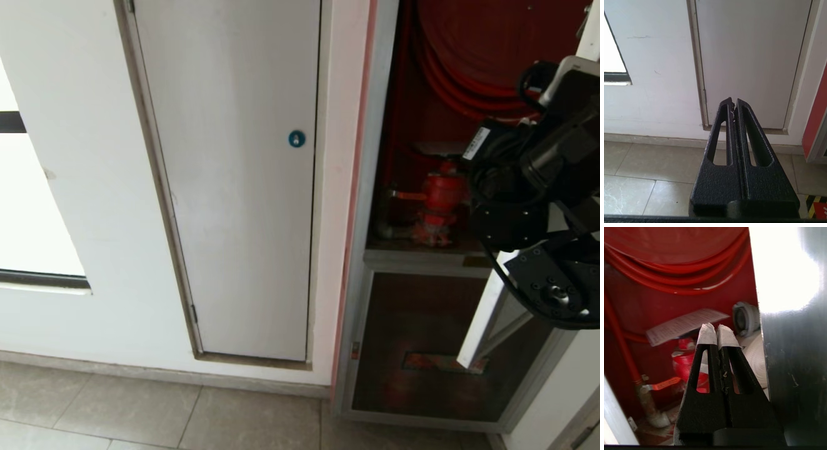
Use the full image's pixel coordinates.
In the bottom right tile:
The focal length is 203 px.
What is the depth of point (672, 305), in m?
0.58
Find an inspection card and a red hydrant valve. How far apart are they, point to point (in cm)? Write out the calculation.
Inspection card: at (685, 326), depth: about 50.0 cm
Red hydrant valve: at (685, 363), depth: about 52.0 cm
Gap across the image: about 9.4 cm
Depth gap = 52.0 - 50.0 = 2.0 cm
Straight-line distance = sqrt(gap across the image^2 + depth gap^2) = sqrt(9.4^2 + 2.0^2) = 9.6 cm
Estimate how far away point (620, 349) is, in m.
0.50
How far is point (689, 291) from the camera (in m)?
0.52
